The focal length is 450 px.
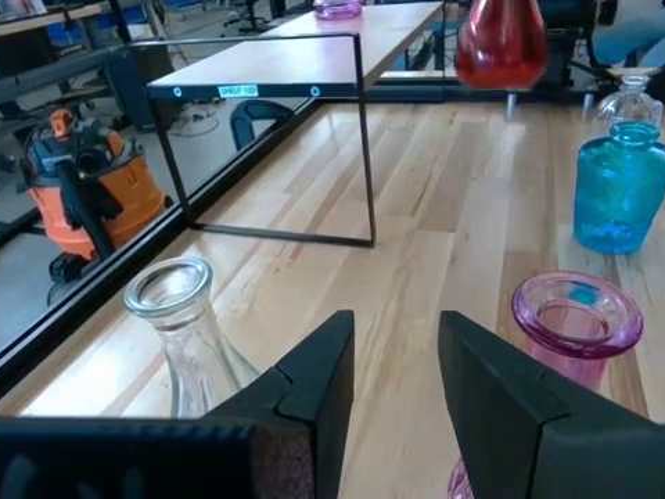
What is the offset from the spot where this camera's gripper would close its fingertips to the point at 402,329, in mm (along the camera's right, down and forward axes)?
(34, 38, 214)

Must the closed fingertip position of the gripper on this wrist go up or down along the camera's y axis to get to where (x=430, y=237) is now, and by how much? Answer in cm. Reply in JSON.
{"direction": "up", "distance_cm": 3.1}

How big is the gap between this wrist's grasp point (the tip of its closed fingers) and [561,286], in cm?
5.8

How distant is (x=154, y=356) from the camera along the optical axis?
0.335 meters

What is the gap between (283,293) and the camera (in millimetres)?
376

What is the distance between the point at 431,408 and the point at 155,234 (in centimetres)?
32.1

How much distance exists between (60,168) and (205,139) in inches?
64.88

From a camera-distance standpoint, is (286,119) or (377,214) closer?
(377,214)

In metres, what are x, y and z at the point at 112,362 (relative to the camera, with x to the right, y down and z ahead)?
(-0.160, 0.082, 0.336)

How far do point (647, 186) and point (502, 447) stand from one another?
1.092 feet

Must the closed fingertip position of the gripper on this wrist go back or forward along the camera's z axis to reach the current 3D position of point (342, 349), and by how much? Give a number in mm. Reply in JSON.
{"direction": "back", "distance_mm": 26}

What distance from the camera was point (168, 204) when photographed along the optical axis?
6.876 ft

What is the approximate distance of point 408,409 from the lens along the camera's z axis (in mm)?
268

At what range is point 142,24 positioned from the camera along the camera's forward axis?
4.325m

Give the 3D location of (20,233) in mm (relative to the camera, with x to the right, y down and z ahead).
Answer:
(-1588, -81, 2375)

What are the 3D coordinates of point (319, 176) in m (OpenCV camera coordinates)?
(-0.015, -0.088, 0.549)

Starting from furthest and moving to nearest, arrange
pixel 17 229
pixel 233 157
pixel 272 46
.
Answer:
1. pixel 17 229
2. pixel 233 157
3. pixel 272 46

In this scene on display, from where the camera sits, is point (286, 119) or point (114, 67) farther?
point (114, 67)

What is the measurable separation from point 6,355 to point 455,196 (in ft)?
1.350

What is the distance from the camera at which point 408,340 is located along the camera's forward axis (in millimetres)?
315

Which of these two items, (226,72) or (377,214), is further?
(377,214)

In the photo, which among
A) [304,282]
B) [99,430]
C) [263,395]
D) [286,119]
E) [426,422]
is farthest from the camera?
[286,119]

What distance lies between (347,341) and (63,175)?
1895 millimetres

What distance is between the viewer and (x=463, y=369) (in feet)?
0.282

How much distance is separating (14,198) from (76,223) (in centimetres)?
131.3

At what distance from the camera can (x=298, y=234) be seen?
1.456ft

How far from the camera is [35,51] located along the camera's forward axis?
331.3cm
